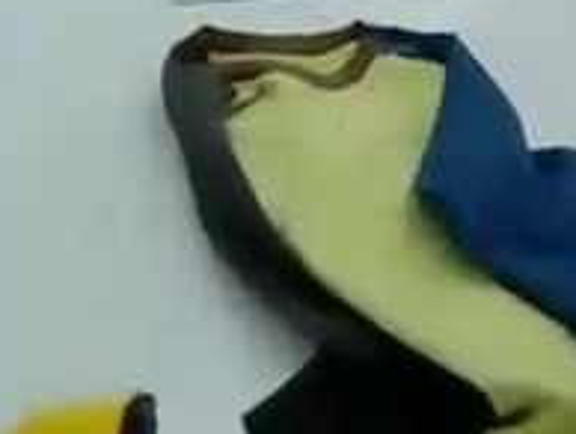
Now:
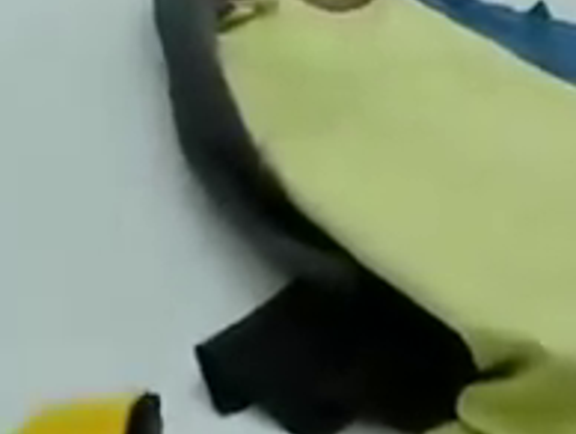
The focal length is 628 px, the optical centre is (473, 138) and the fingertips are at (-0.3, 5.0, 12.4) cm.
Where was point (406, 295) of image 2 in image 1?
[425, 356]
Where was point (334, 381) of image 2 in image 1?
out of view
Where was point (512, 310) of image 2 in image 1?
[522, 362]
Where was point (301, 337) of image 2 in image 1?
[335, 401]
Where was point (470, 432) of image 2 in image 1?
out of view
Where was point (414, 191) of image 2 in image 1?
[424, 260]
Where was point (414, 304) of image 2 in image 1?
[433, 364]
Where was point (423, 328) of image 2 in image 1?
[443, 384]
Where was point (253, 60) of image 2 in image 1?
[261, 142]
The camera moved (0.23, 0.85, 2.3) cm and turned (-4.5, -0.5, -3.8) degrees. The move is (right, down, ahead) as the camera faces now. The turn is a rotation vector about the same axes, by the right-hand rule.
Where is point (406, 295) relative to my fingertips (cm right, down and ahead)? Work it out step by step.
Same point in image 1: (425, 356)
Lens distortion: too large to triangulate
Depth by eye ≈ 19.2 cm
Right of the camera = (x - centre x) × depth / focal length = (406 - 473) × 19.2 / 628 = -2.0 cm
Down from the camera = (y - centre y) × depth / focal length = (295 - 138) × 19.2 / 628 = 4.8 cm
From the fingertips = (right, down, depth) - fingertips = (-2.0, 4.8, 19.2) - (-0.3, 5.0, 12.4) = (-1.7, -0.2, 6.8) cm
Between the fingers? no
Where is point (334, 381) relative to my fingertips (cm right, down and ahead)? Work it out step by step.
Same point in image 1: out of view, so can't triangulate
Depth by eye ≈ 18.7 cm
Right of the camera ≈ -4.5 cm
Down from the camera ≈ 7.8 cm
From the fingertips = (right, down, depth) - fingertips = (-4.5, 7.8, 18.7) - (-0.3, 5.0, 12.4) = (-4.2, 2.8, 6.3) cm
Between the fingers? no
